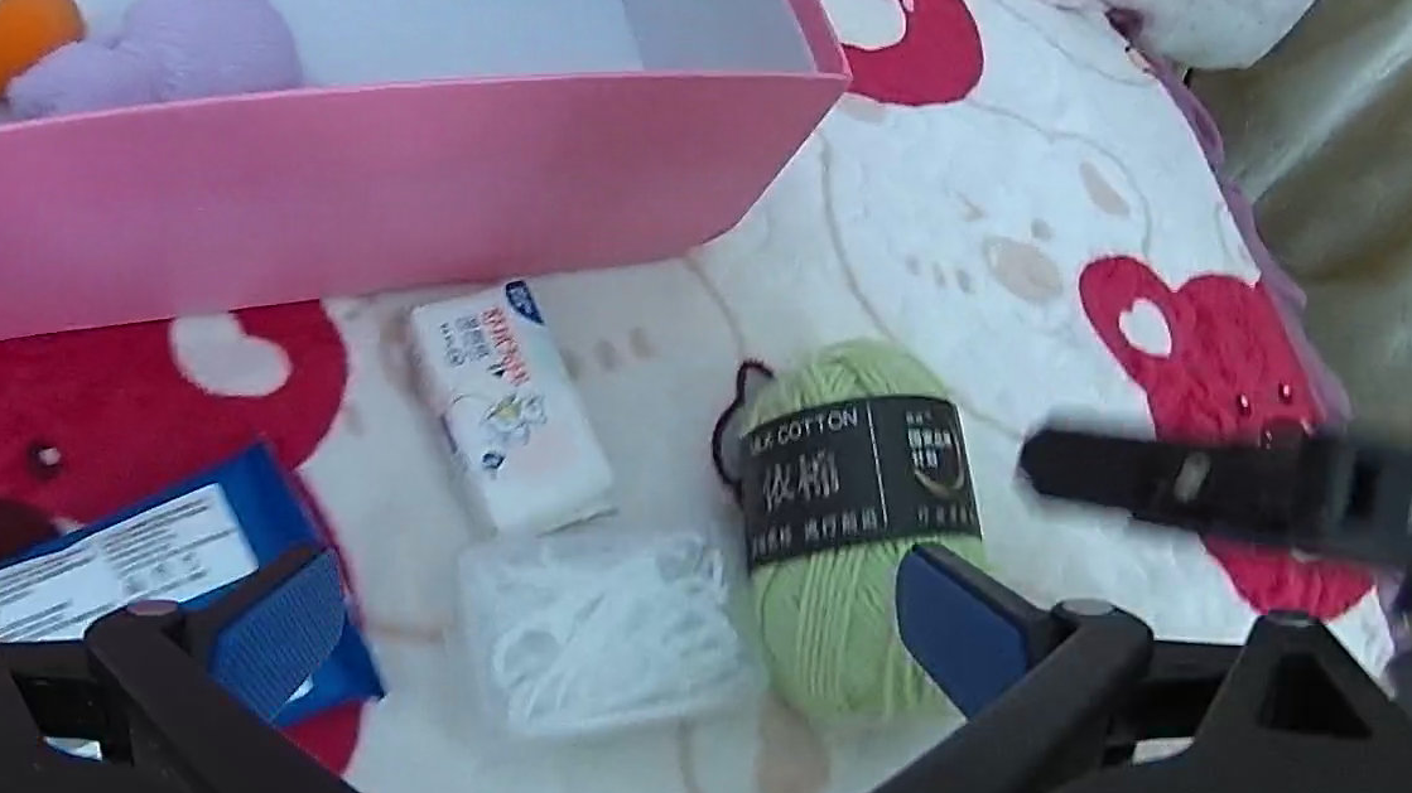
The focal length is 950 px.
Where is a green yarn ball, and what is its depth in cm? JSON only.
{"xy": [843, 528], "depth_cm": 25.3}
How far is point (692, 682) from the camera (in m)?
0.26
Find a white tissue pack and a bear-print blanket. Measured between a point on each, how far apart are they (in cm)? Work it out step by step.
White tissue pack: pixel (509, 415), depth ≈ 28.9 cm
Bear-print blanket: pixel (982, 163), depth ≈ 42.9 cm
Gap across the image ≈ 23.8 cm
Depth gap = 42.9 − 28.9 = 14.0 cm
Distance = √(gap across the image² + depth gap²) = √(23.8² + 14.0²) = 27.6 cm
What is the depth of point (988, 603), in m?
0.11
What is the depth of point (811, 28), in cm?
27.7
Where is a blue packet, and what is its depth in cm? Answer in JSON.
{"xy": [124, 554], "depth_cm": 23.1}
